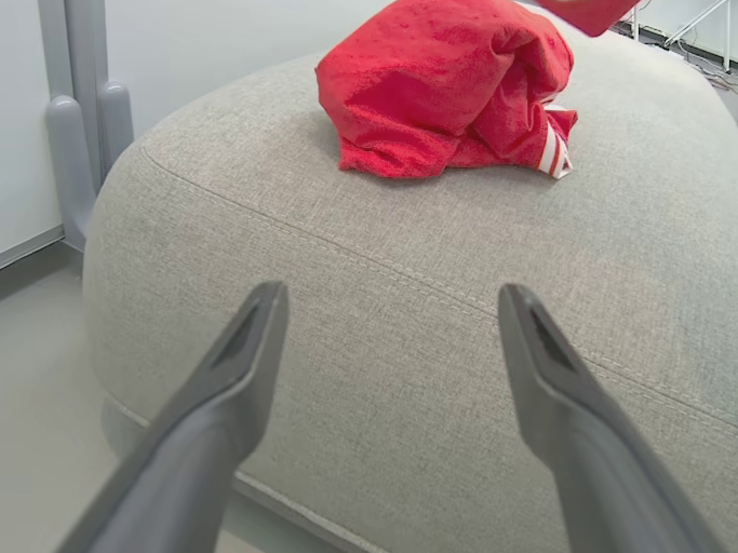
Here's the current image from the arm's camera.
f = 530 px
Q: Hey, which is nearer the camera, the grey post located at x=75, y=116 or the bright red clothing located at x=443, y=83?
[1] the grey post [2] the bright red clothing
A: [2] the bright red clothing
Q: Please determine whether the point at x=319, y=29 is closer to the camera than the light-grey seat located at x=443, y=278.
[1] No [2] Yes
A: [1] No
Q: From the camera, how far is the point at x=573, y=244?
[1] 24in [2] 13in
A: [2] 13in
Q: How far is the point at x=103, y=464 to the grey post located at x=75, y=116?
[1] 14in [2] 31in
A: [1] 14in
Q: Please report the distance between the lens and the point at x=615, y=203.
[1] 5in [2] 14in [3] 9in
A: [2] 14in
Q: Work out whether the point at x=507, y=51 or the point at x=23, y=363 is the more distant one.
[1] the point at x=23, y=363 [2] the point at x=507, y=51
A: [1] the point at x=23, y=363
Q: How much farther into the scene does the point at x=34, y=269 lie than the point at x=103, y=464?
[1] 13in [2] 7in [3] 4in
A: [2] 7in
